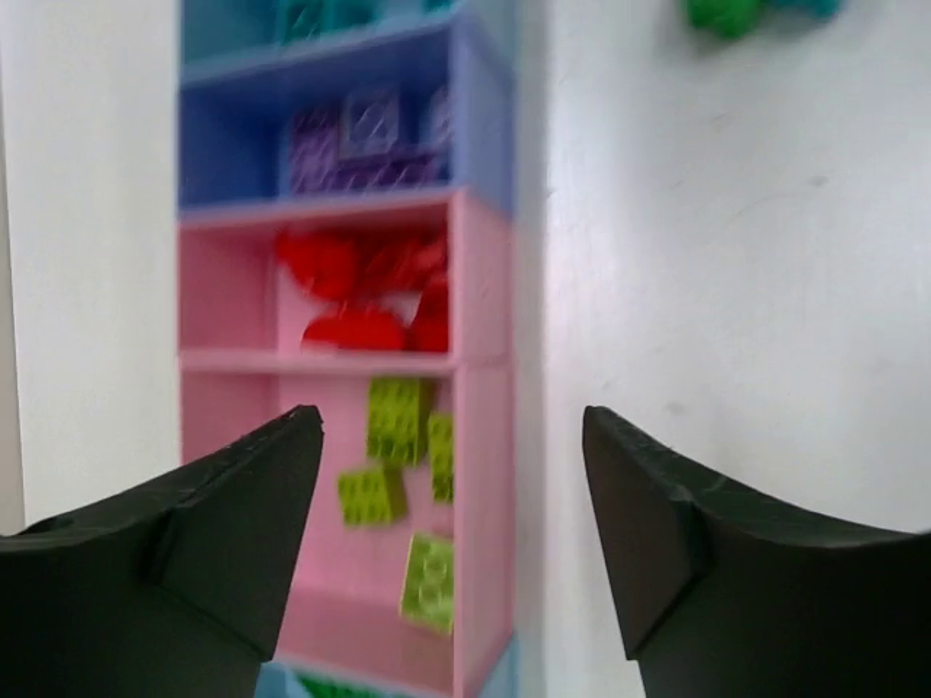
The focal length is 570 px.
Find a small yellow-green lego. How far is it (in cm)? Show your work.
Pixel: (373, 498)
Edge pixels: (340, 503), (404, 491)
Size in the image = sqrt((404 - 340)^2 + (503 - 491)^2) = 65 px
Real size: about 3.7 cm
Distance = focal length * real size / size in the image = 570 * 3.7 / 65 = 32.4 cm
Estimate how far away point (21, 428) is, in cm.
46.5
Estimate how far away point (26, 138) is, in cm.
45.7
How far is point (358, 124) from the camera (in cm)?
31.0
